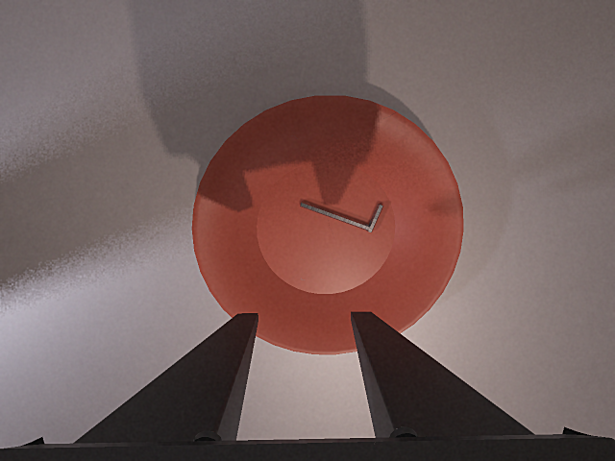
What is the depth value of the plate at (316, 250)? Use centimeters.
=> Approx. 19cm.
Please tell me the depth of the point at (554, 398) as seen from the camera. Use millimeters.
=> Approx. 221mm.
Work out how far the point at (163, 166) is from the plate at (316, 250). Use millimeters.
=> Approx. 97mm.
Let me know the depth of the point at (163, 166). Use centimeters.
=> Approx. 18cm.
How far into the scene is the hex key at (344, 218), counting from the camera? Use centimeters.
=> Approx. 18cm.
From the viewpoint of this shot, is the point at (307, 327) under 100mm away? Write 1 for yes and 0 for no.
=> 0
